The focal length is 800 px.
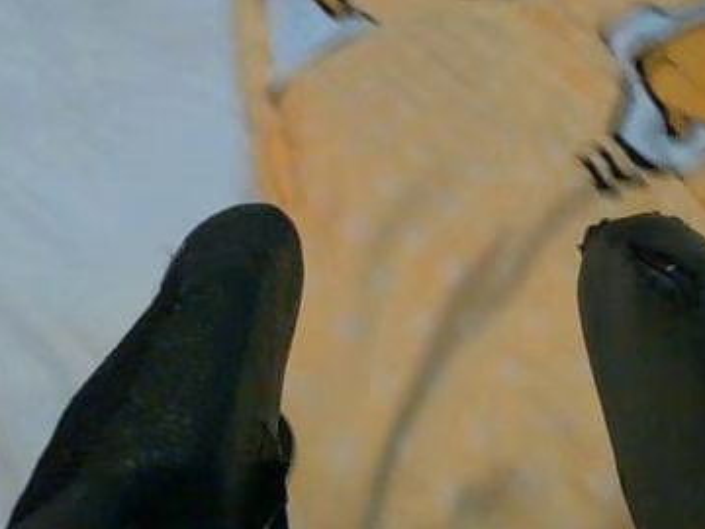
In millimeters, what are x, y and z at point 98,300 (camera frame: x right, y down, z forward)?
(-109, 16, 354)

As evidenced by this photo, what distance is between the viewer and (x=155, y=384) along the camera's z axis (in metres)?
0.067

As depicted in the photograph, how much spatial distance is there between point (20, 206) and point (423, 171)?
196 millimetres

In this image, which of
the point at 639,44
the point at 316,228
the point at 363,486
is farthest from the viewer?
the point at 639,44

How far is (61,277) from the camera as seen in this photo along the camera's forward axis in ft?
1.188

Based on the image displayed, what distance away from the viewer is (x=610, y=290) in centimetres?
9.7

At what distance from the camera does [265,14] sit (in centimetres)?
50.1

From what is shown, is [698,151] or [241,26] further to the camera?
[241,26]

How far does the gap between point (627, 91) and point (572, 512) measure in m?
0.235

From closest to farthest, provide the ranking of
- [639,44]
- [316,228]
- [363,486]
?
1. [363,486]
2. [316,228]
3. [639,44]

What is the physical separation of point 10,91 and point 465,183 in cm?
27.4

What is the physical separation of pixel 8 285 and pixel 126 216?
0.201 feet

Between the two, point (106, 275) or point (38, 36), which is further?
point (38, 36)

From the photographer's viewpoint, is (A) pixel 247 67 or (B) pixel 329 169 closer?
(B) pixel 329 169

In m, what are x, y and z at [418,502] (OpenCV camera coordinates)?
(0.024, 0.086, 0.297)

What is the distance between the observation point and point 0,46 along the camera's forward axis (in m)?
0.496

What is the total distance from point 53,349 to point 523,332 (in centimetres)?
19.3

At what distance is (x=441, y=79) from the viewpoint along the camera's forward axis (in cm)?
43.4

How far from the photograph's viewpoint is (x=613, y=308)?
9.5cm

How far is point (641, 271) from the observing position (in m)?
0.087

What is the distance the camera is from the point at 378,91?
42.2 centimetres

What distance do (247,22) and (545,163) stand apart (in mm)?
229

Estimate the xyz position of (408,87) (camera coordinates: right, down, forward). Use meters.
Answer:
(0.030, -0.094, 0.425)
